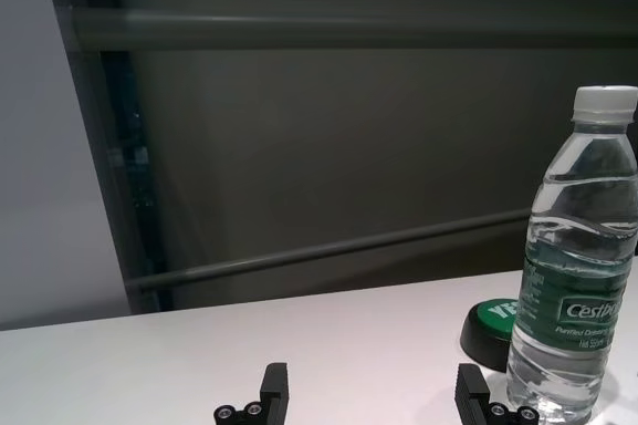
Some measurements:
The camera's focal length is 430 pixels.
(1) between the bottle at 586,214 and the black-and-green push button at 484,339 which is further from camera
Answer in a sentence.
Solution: Ranking the bottle at 586,214 and the black-and-green push button at 484,339 by depth, the farther comes out as the black-and-green push button.
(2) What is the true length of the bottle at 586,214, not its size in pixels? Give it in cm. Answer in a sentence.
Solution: In the real world, the longest dimension of the bottle at 586,214 is about 22.7 centimetres.
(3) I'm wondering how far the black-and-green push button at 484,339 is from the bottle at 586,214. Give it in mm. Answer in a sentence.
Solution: The Euclidean distance from the bottle at 586,214 to the black-and-green push button at 484,339 measures 159 millimetres.
